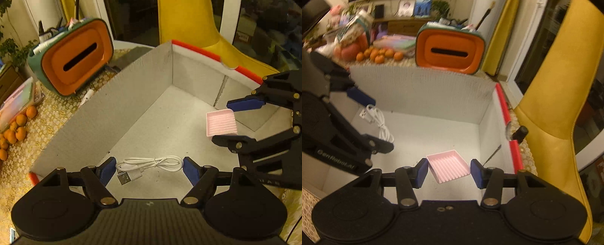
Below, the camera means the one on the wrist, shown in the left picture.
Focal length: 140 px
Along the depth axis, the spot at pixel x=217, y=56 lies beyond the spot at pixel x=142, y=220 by twelve centimetres.
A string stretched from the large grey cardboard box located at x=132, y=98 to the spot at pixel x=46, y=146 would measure fourteen centimetres.
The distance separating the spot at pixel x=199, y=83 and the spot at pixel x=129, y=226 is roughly twenty-four centimetres.
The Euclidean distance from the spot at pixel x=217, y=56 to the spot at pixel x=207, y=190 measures eighteen centimetres.
